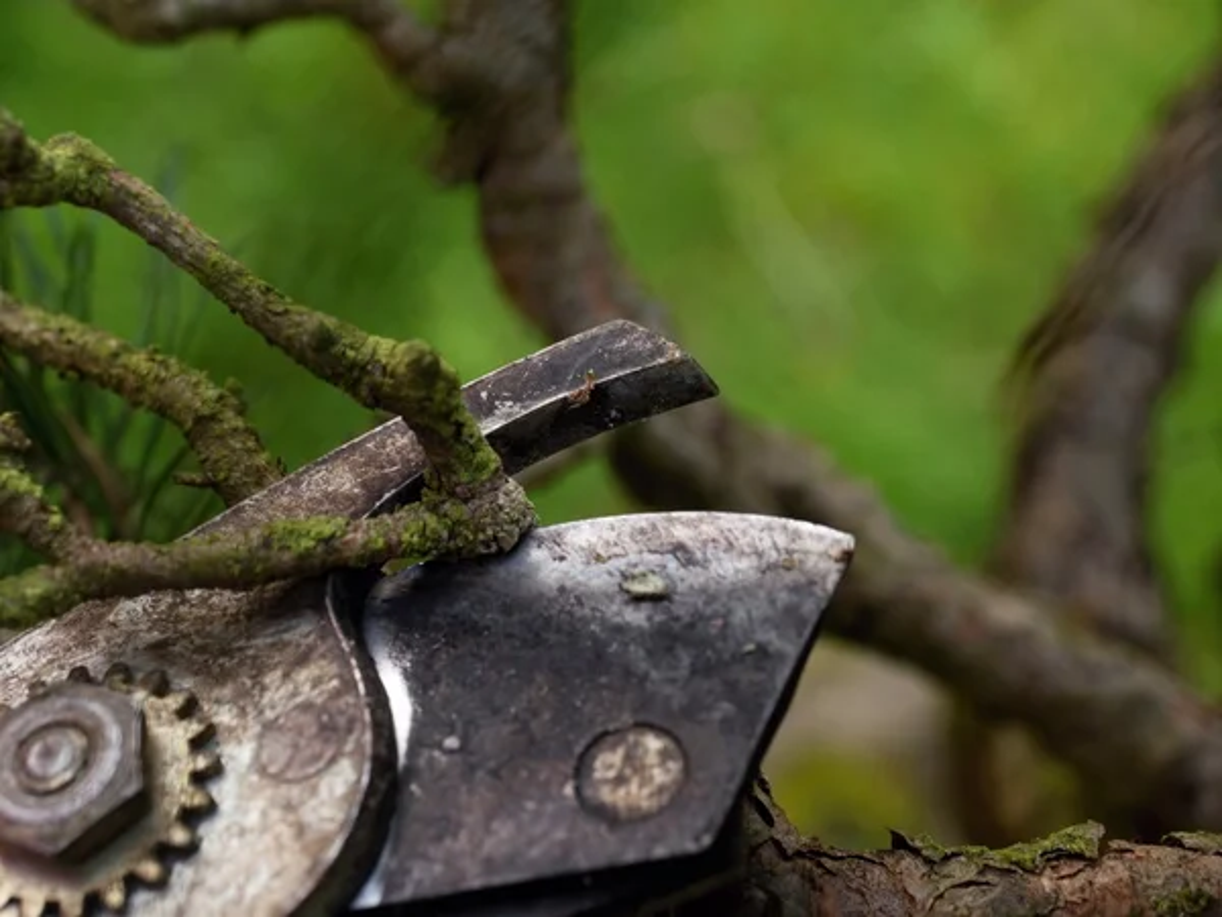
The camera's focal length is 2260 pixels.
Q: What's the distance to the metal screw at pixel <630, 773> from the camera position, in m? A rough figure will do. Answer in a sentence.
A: In camera coordinates, the metal screw at pixel <630, 773> has a depth of 0.15 m.
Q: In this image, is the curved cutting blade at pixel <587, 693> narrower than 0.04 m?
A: yes
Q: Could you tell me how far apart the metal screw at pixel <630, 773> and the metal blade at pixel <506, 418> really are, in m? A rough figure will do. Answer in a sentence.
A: The distance from the metal screw at pixel <630, 773> to the metal blade at pixel <506, 418> is 0.03 m.
